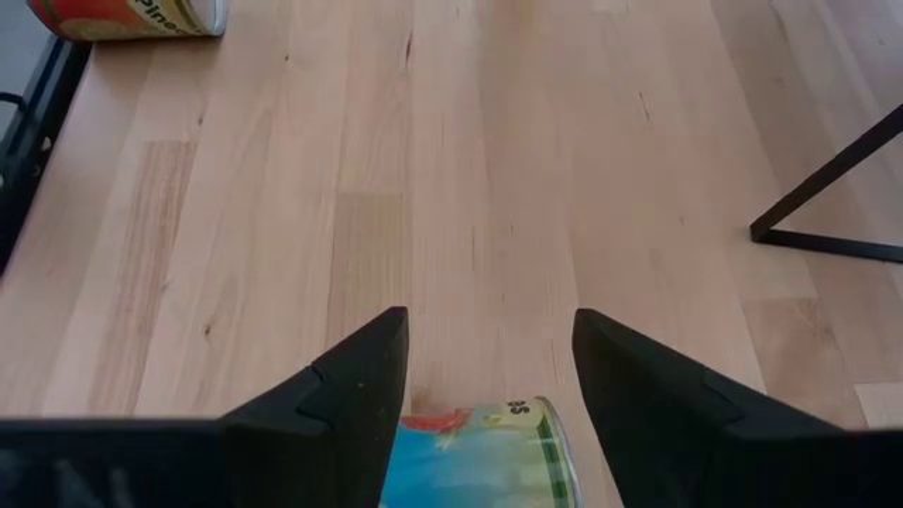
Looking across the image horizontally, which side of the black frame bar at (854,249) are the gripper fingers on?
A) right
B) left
B

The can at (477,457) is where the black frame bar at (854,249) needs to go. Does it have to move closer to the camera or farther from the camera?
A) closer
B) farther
A

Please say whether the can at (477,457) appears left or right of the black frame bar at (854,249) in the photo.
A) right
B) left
B

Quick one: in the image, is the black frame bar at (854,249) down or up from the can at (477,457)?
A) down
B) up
B

